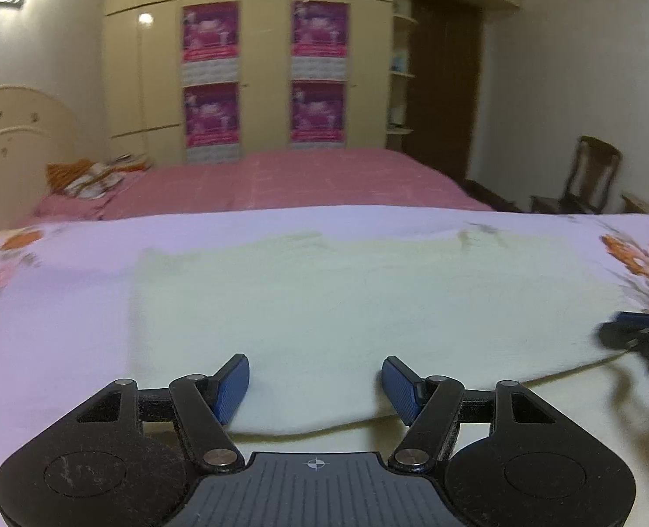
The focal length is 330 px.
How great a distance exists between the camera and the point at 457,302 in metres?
0.159

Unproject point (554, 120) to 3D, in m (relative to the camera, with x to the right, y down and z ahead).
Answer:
(2.009, -1.294, 2.127)

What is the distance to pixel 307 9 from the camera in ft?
5.908

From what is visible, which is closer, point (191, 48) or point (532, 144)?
point (191, 48)

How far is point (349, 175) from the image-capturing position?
1.380 m

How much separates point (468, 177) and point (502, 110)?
91.6 cm

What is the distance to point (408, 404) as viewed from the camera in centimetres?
9.4

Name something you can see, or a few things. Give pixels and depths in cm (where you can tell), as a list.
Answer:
- wooden chair (587, 175): 184.2 cm
- pale yellow-green garment (338, 315): 14.9 cm
- lilac floral sheet (76, 297)

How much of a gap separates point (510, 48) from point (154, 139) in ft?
11.066

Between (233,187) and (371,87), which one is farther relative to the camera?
(371,87)

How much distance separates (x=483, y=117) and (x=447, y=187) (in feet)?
8.096

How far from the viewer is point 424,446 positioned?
0.196 feet

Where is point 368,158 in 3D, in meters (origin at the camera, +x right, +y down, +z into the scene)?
(0.241, -0.580, 1.715)

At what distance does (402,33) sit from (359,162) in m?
1.902

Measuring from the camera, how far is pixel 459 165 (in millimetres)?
3272

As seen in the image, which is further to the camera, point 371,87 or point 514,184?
point 514,184

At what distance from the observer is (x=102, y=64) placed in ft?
5.242

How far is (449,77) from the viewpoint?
2744 mm
